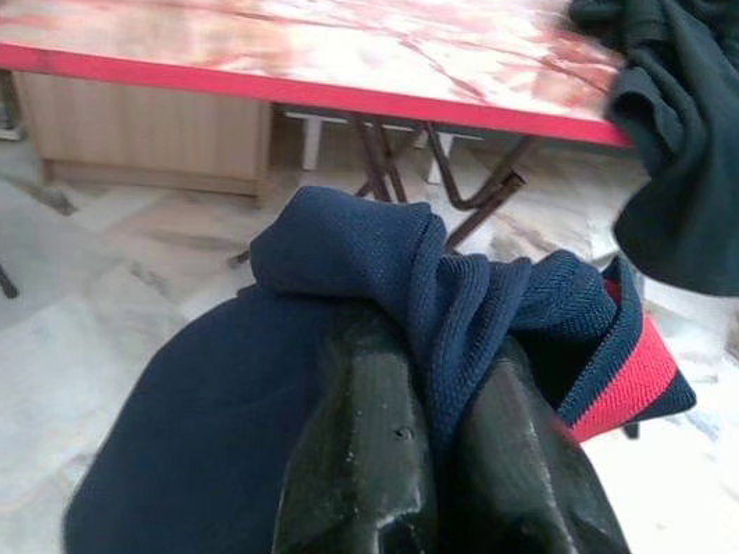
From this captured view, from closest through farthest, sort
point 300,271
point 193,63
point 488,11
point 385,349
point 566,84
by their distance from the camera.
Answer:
point 385,349 → point 300,271 → point 193,63 → point 566,84 → point 488,11

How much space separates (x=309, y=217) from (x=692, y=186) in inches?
17.27

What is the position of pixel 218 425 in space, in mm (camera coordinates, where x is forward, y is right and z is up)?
(112, -30, -29)

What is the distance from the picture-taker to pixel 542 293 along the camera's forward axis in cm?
8.6

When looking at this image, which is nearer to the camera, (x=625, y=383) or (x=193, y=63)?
(x=625, y=383)

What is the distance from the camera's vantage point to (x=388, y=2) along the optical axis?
604 mm

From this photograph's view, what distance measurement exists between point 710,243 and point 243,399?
0.462m

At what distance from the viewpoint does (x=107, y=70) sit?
1.222 ft

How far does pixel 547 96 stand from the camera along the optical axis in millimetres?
457

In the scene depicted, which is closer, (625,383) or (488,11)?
(625,383)

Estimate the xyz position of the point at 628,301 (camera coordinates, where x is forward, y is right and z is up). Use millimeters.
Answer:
(92, 42, -4)

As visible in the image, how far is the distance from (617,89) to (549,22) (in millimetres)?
243

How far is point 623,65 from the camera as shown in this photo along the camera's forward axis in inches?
21.53

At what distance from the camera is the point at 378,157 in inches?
35.66

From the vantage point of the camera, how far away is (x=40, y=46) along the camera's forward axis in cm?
36.7

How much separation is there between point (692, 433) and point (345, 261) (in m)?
1.386

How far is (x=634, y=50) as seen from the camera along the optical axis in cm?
56.2

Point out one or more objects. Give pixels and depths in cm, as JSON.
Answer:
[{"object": "navy garment", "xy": [282, 364], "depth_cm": 11.0}]
